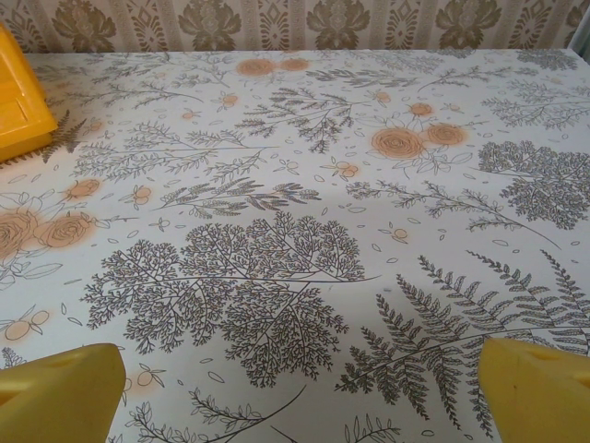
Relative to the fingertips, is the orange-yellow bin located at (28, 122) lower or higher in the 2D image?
higher
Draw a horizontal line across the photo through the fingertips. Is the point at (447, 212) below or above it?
above
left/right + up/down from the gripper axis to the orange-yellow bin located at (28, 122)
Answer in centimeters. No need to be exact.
left: 19, up: 3
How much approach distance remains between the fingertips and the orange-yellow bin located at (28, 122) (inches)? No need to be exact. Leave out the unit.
8
